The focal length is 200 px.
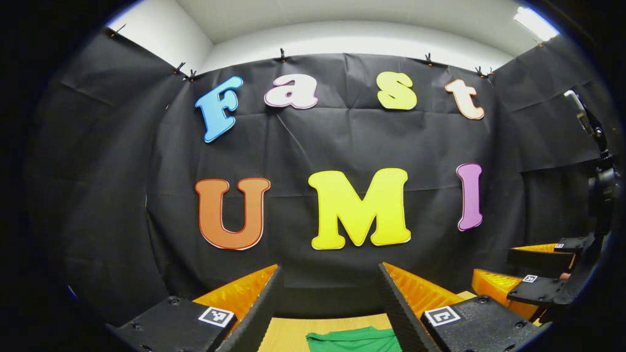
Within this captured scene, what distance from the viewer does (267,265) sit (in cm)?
57.1

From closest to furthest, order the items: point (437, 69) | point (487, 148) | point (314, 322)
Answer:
point (314, 322), point (487, 148), point (437, 69)

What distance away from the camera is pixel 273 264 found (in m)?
0.571

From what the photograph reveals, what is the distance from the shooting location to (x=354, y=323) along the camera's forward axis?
0.484 m

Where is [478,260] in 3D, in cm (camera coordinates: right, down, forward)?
(66.4, 38.4, 51.7)

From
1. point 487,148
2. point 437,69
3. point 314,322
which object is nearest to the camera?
point 314,322

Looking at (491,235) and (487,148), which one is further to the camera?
(487,148)

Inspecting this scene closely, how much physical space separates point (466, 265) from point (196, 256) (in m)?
1.039

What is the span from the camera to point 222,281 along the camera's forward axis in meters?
0.558

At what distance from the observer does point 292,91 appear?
783mm

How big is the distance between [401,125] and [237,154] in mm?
639

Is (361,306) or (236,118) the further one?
(236,118)

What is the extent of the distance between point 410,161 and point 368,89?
1.304 ft

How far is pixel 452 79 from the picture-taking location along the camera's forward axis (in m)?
0.704

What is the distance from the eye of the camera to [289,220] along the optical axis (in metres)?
0.614

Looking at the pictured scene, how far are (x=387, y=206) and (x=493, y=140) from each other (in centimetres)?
63.5

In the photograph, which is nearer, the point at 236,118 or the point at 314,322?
the point at 314,322

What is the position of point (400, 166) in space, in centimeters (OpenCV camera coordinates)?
(30.1, -4.1, 63.4)

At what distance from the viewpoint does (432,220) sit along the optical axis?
0.554 metres

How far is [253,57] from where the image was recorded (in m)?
0.925

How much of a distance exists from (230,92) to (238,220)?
2.142 ft

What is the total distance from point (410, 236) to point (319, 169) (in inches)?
15.75

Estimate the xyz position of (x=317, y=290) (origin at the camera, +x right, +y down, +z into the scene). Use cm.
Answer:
(0.4, 41.8, 53.9)
